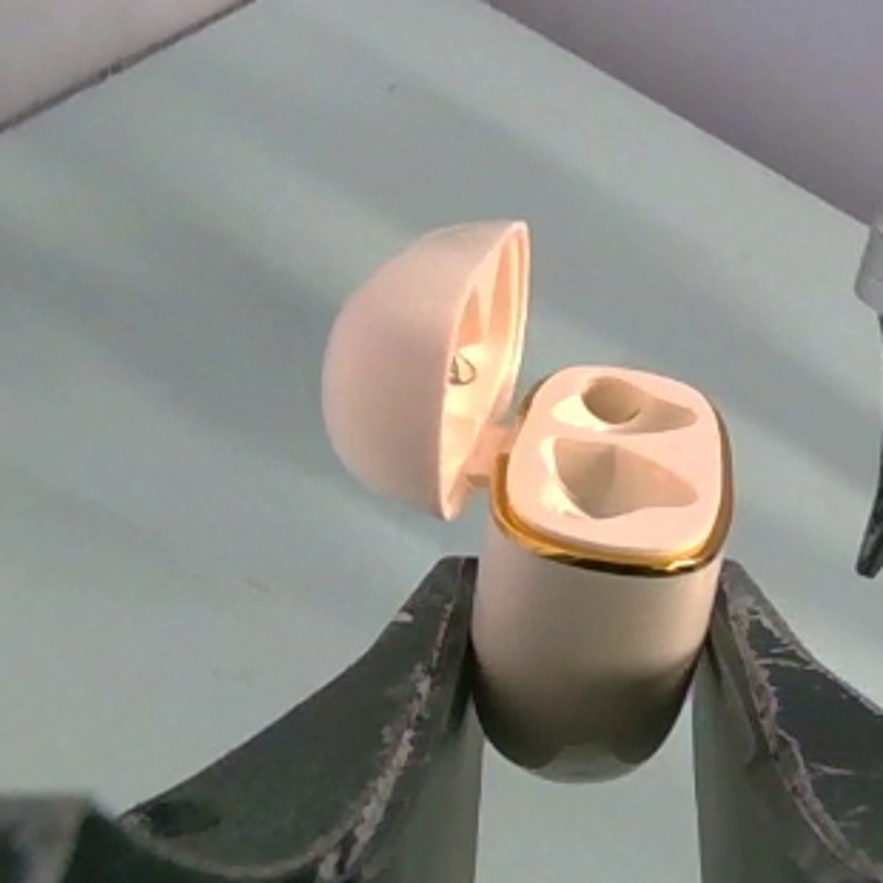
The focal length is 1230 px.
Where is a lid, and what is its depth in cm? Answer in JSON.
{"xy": [431, 323], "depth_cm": 10.6}
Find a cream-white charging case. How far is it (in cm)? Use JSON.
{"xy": [599, 460], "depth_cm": 11.3}
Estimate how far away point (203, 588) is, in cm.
45.5
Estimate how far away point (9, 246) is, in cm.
52.8
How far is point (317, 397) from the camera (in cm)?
53.5
